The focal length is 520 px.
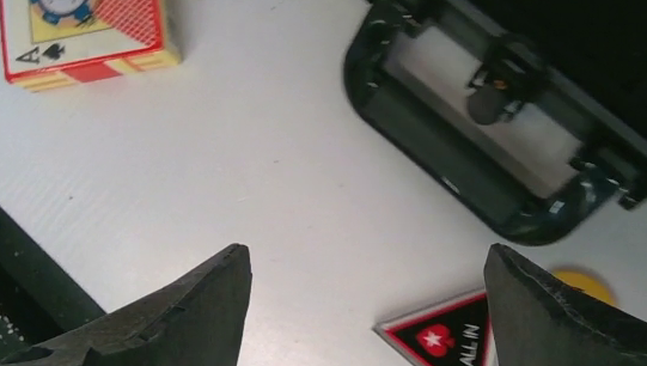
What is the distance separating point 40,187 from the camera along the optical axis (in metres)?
0.305

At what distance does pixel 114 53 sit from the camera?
0.921 ft

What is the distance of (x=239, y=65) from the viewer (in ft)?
0.946

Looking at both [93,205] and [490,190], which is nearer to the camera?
[490,190]

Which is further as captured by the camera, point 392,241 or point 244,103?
point 244,103

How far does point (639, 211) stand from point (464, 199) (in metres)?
0.087

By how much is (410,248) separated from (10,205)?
0.744 ft

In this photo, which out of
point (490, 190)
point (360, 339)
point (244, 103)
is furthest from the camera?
point (244, 103)

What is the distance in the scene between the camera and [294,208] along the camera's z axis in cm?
27.4

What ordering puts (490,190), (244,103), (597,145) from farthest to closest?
(244,103)
(490,190)
(597,145)

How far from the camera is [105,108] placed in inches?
11.88

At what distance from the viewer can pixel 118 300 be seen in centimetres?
28.8

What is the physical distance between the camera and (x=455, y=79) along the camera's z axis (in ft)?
0.863

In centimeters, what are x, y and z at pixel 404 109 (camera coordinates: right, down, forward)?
(4.0, -3.5, 24.6)

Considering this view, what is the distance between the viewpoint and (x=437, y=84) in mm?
265

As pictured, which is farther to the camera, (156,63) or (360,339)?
(156,63)

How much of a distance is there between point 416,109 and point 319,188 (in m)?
0.066

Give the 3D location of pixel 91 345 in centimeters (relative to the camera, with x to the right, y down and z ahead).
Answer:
(-3.4, 2.4, 7.9)

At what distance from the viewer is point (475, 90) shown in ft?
0.847

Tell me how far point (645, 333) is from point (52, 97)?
31.7cm

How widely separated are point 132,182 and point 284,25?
119 millimetres

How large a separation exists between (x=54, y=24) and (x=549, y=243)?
0.906 ft

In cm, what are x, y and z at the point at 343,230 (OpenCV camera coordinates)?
(1.1, 2.5, 26.7)
